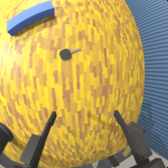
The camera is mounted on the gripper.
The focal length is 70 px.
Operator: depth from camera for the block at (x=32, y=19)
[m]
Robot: 0.111 m or so.
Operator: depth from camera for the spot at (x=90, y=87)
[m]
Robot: 0.201 m or so.
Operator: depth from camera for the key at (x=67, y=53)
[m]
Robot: 0.170 m or so.
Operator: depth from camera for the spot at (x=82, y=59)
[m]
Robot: 0.186 m or so.
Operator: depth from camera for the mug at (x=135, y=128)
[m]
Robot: 0.237 m or so.
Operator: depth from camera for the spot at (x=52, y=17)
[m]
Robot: 0.143 m or so.
